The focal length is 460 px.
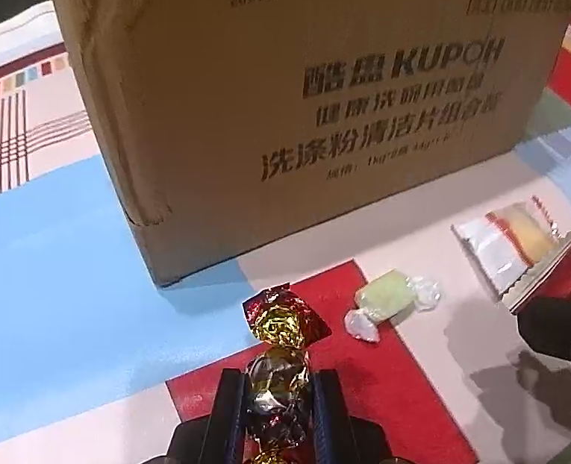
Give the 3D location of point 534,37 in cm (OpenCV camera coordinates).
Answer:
(11.8, -9.5, 18.2)

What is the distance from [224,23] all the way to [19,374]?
0.529 ft

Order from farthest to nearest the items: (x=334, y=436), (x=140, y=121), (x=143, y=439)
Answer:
(x=143, y=439)
(x=140, y=121)
(x=334, y=436)

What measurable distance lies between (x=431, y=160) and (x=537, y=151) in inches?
4.05

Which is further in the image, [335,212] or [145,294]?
[335,212]

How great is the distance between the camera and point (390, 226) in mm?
221

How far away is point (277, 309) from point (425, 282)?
0.314ft

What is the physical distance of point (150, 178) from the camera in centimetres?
14.6

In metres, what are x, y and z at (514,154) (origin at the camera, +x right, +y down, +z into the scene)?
(0.144, -0.051, 0.262)

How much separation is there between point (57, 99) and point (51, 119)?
0.084 feet

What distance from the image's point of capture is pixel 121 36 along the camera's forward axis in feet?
0.34

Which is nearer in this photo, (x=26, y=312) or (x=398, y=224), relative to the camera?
(x=26, y=312)

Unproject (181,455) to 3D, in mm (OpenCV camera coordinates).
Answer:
(-21, 44, 82)

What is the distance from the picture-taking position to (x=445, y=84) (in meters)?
0.18

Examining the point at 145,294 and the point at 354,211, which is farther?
the point at 354,211

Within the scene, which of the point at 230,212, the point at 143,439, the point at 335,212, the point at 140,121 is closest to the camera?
the point at 140,121

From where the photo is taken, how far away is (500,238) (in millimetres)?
205

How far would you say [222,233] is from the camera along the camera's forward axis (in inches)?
7.37

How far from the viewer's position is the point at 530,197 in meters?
0.23

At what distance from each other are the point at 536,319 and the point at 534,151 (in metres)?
0.19

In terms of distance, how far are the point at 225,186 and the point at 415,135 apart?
0.09m

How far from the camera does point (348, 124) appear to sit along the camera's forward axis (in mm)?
173

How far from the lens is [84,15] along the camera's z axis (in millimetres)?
97
